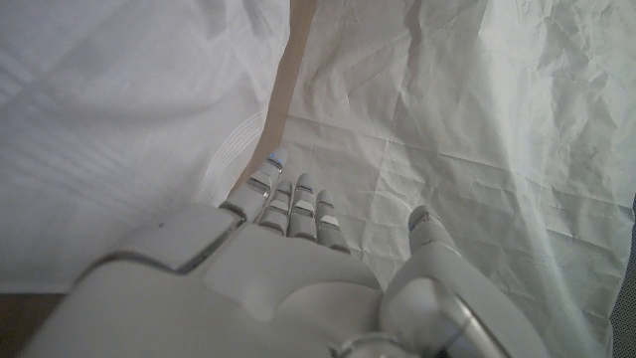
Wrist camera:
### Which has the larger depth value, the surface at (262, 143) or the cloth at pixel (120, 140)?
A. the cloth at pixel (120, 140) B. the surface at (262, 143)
B

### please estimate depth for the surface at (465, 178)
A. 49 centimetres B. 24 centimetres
A

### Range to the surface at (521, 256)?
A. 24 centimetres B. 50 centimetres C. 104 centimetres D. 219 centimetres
B

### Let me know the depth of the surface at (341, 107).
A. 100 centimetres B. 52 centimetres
B

